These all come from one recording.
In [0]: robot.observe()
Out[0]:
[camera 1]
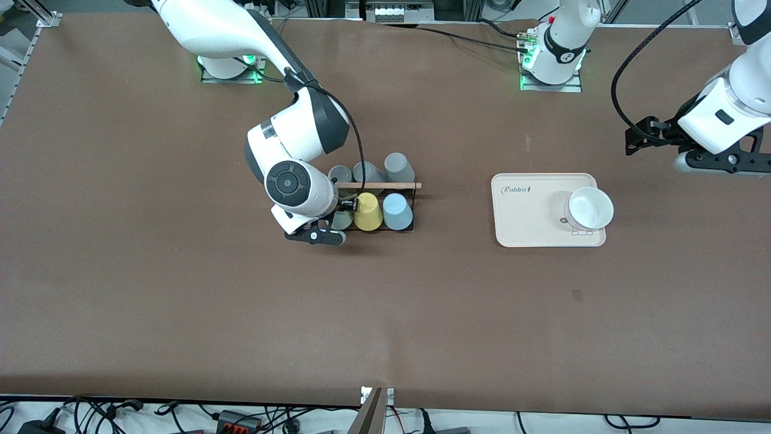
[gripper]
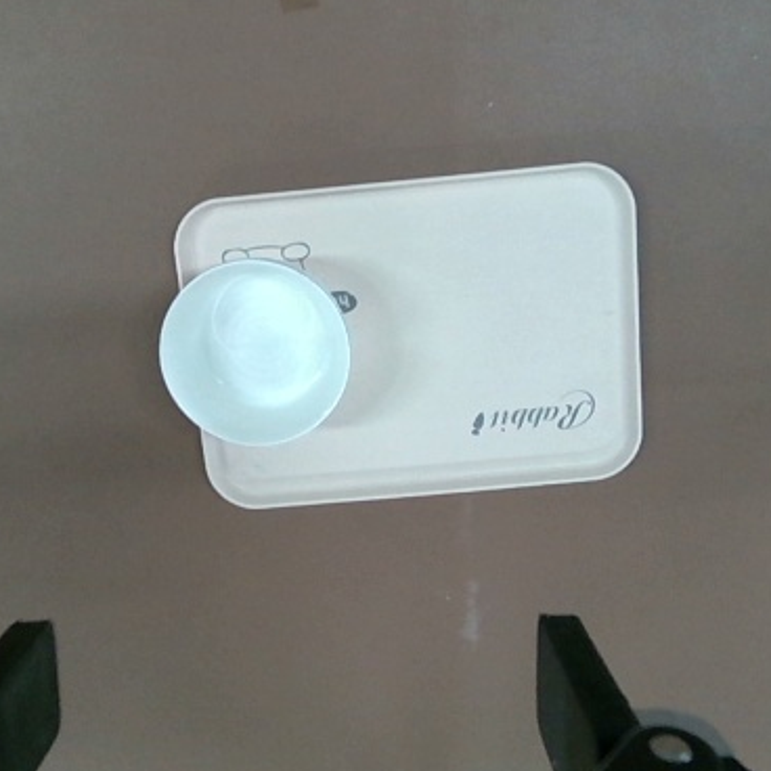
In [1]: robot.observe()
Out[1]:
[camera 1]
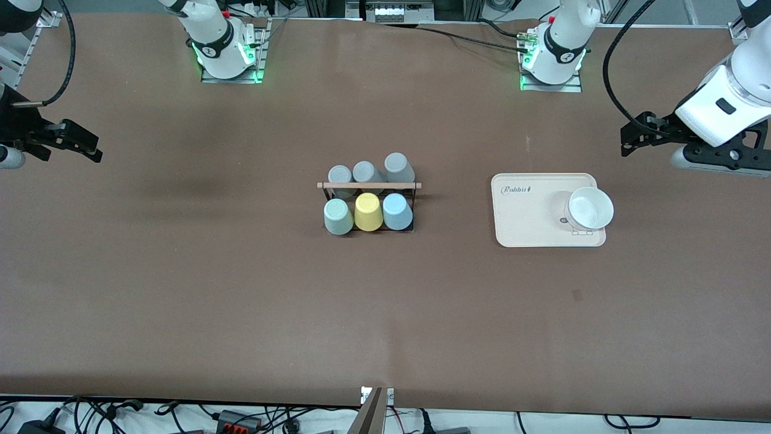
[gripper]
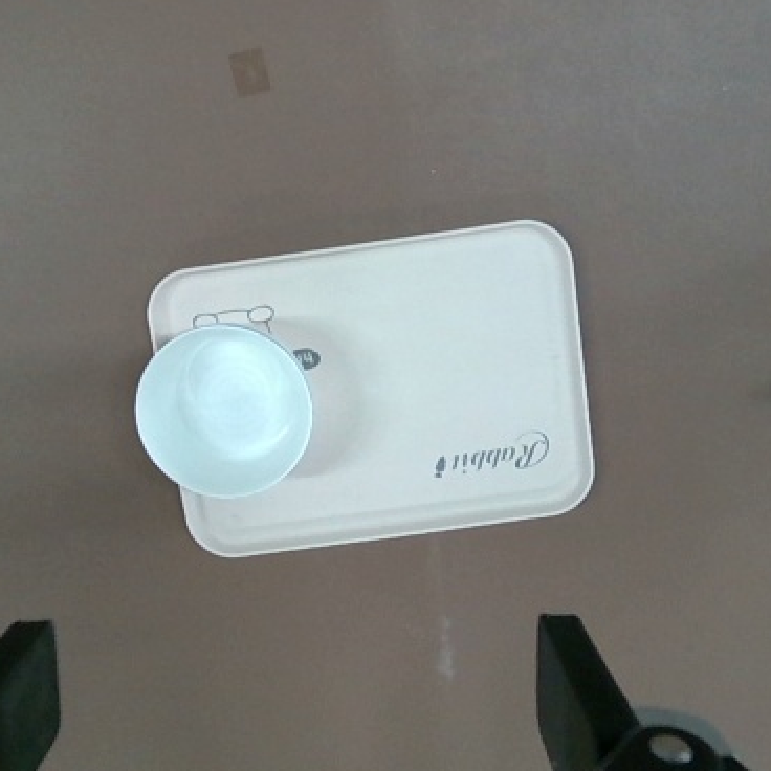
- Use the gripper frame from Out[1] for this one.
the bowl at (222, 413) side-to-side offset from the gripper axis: Left: 84 mm.
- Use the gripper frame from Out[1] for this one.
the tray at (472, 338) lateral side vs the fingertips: Right.
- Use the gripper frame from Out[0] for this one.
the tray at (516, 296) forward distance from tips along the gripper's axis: 394 mm.
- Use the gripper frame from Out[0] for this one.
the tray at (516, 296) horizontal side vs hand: Right.
